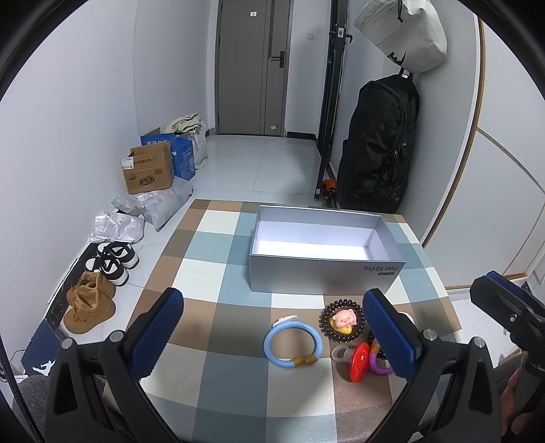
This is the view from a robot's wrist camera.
estimated depth of the checked table at [218, 273]:
26 cm
farther from viewpoint the spot at [136, 128] vs the spot at [264, 169]:
The spot at [264, 169]
shallower of the spot at [100, 180] and the spot at [280, 406]:
The spot at [280, 406]
range to the spot at [134, 248]:
83 cm
the spot at [255, 79] distance to camera:
191 cm
Distance (the spot at [254, 129], the checked table at [218, 273]):
244 cm
distance camera to the spot at [254, 129]:
233 cm
